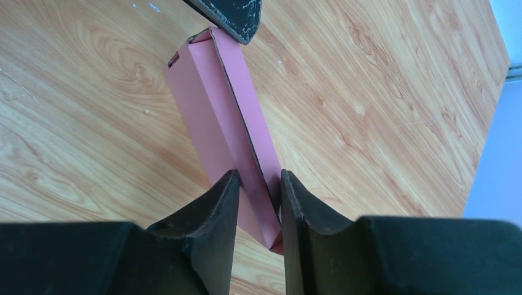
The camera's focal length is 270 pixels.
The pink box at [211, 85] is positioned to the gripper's left.
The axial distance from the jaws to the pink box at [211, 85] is 0.027 metres.
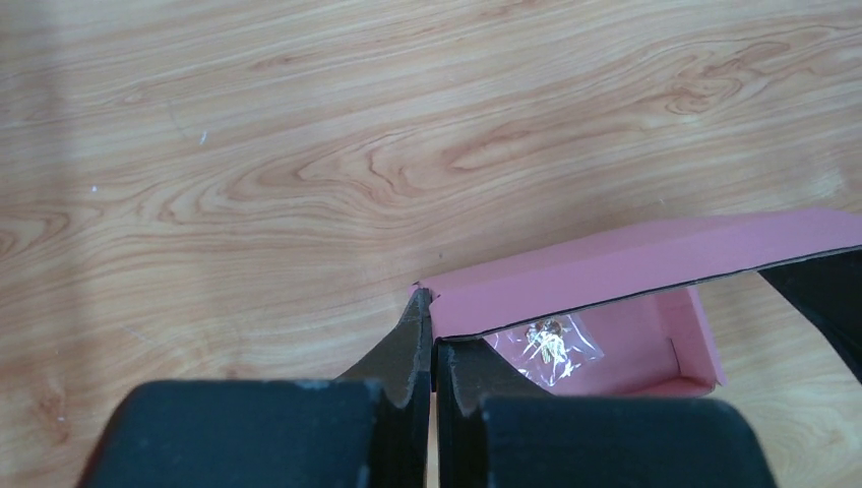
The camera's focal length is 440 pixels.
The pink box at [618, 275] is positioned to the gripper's right.
